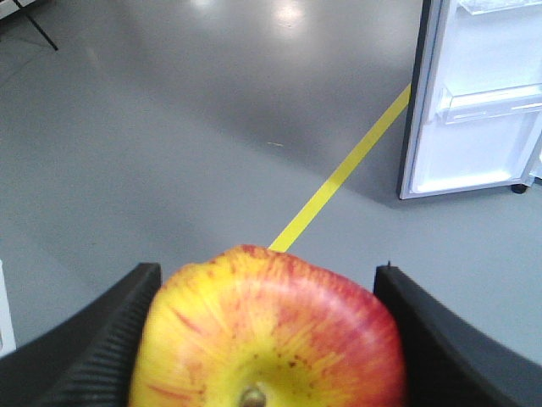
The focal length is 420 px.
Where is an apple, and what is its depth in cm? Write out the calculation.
Position in the image: (255, 326)
Endpoints: (145, 326), (395, 326)
Span in the image = 395 - 145 = 250 px
Physical span ≈ 5.1 cm
Depth = focal length × physical span / span in the image = 420 × 5.1 / 250 = 8.6 cm
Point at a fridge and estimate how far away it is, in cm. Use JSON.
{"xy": [472, 137], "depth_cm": 114.4}
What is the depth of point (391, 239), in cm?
128.8
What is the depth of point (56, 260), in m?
1.415
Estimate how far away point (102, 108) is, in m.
2.000
